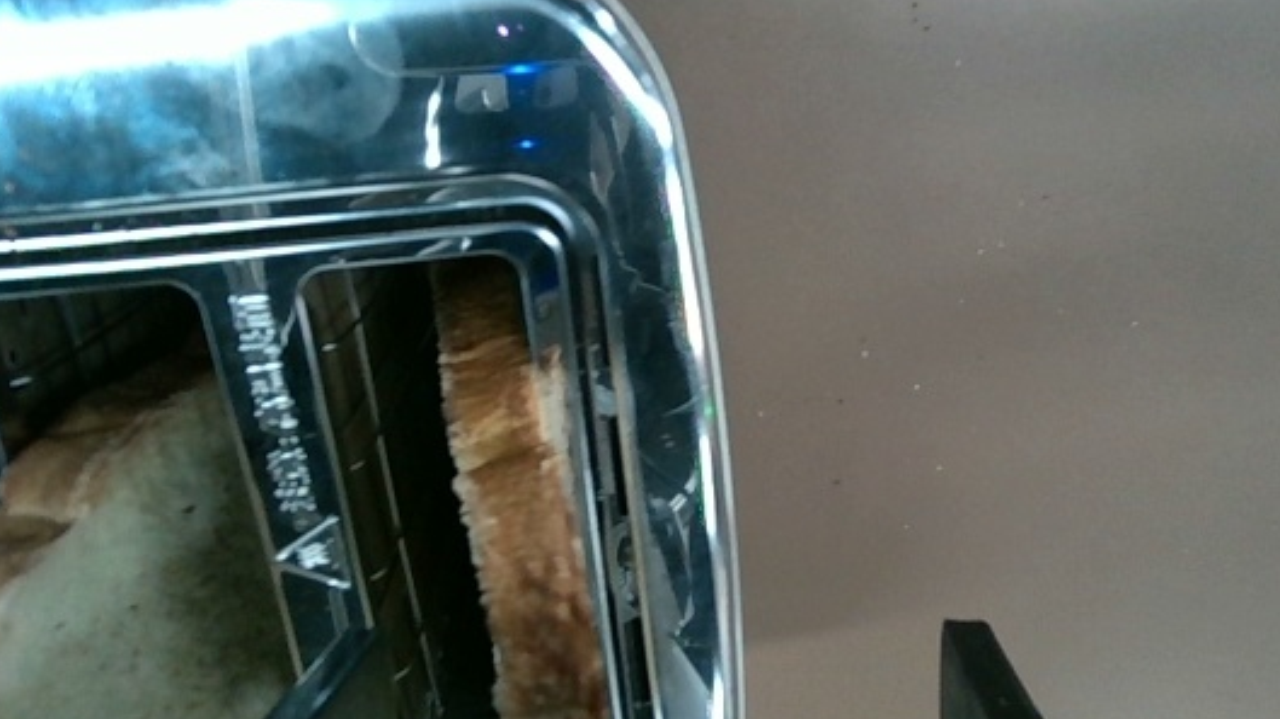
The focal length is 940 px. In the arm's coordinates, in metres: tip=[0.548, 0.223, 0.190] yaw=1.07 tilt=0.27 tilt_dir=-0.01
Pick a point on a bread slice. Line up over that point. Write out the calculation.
Bread slice: pixel (506, 403)
Going straight down, the gripper lands at: (666, 593)
Gap right in the picture ≈ -0.026 m
Gap up in the picture ≈ 0.043 m
Picture right, in the arm's axes = (cos(yaw), sin(yaw)) = (cos(1.07), sin(1.07)) = (0.480, 0.877)
Picture up, in the arm's axes = (-sin(yaw), cos(yaw)) = (-0.877, 0.480)
Move = gap right * picture right + gap up * picture up = -0.026 * (0.480, 0.877) + 0.043 * (-0.877, 0.480) = (-0.050, -0.002) m
Target = tip + move = (0.548, 0.223) + (-0.050, -0.002) = (0.498, 0.221) m
Length of the move = sqrt((-0.050)^2 + (-0.002)^2) = 0.050 m
Lined up to begin with (within 0.02 m)? 0.050 >= 0.02, so no
